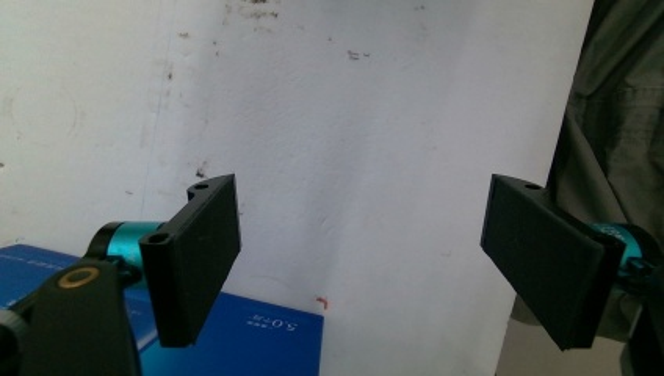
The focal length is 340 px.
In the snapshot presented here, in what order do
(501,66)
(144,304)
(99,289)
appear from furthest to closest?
(501,66)
(144,304)
(99,289)

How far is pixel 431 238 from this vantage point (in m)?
0.26

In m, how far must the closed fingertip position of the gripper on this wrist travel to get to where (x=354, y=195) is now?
0.14

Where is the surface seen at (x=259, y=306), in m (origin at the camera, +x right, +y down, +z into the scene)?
(-0.055, 0.089, 0.256)

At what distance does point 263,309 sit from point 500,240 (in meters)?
0.20

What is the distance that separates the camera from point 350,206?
0.26m

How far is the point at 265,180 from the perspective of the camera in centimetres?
25.8

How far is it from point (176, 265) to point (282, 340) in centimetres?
17.2

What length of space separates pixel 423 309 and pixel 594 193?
0.551 ft

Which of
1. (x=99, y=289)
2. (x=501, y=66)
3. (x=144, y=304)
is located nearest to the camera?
(x=99, y=289)

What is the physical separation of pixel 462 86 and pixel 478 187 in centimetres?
7.6

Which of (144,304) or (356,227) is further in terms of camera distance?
(356,227)

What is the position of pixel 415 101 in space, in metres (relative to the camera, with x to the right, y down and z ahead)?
(0.062, -0.065, 0.252)

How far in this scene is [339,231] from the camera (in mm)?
260

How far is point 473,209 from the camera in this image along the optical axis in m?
0.26

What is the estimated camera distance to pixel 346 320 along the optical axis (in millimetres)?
266

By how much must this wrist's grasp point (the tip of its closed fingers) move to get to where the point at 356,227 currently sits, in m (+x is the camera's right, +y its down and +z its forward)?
(0.009, 0.023, 0.147)

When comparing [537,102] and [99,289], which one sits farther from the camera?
[537,102]

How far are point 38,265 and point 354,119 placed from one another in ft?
0.82

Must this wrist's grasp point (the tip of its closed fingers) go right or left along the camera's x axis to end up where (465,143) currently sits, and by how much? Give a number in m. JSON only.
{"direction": "right", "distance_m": 0.090}

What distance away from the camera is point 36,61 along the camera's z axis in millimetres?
254

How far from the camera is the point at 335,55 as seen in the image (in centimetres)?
25.1

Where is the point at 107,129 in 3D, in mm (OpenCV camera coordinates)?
(-171, -45, 257)

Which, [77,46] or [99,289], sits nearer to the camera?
[99,289]

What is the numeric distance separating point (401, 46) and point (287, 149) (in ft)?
0.37

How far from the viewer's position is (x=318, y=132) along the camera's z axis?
0.26 m

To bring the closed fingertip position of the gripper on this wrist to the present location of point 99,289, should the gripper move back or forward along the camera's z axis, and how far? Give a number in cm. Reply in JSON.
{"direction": "back", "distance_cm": 5.2}
